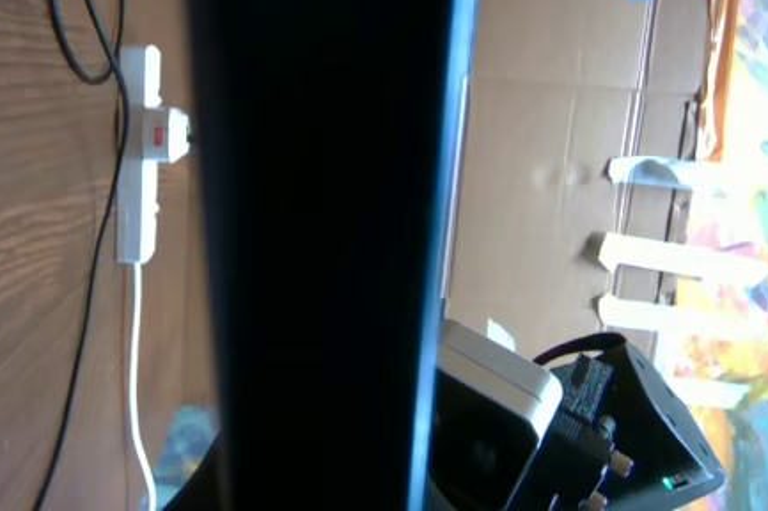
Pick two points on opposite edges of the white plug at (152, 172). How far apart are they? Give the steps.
Actual size ≈ 20.3 cm
Edges: (150, 258), (155, 47)
Size in pixels = √((155 − 150)² + (258 − 47)²) = 211 px
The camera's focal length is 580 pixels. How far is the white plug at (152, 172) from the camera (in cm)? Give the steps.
Distance = focal length × actual size ÷ size in pixels = 580 × 20.3 ÷ 211 = 55.8 cm
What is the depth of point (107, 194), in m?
0.502
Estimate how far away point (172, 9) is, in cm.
71.5
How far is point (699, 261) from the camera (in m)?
1.034
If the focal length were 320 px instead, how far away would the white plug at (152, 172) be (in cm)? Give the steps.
Distance = focal length × actual size ÷ size in pixels = 320 × 20.3 ÷ 211 = 30.8 cm
